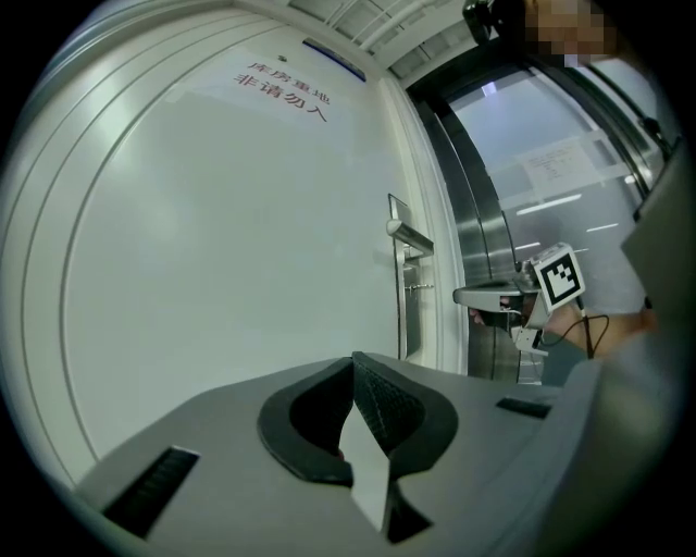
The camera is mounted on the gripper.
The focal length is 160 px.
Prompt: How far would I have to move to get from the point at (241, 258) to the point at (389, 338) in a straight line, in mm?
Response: About 242 mm, straight-line.

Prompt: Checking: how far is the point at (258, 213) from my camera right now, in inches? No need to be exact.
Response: Roughly 6 in from the viewpoint.

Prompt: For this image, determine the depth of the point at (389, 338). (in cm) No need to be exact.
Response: 26 cm, roughly.

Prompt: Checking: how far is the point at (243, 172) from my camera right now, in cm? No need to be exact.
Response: Somewhere near 15 cm.

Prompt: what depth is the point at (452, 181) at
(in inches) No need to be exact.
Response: 24 in, roughly.

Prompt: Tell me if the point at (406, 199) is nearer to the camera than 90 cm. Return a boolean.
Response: True

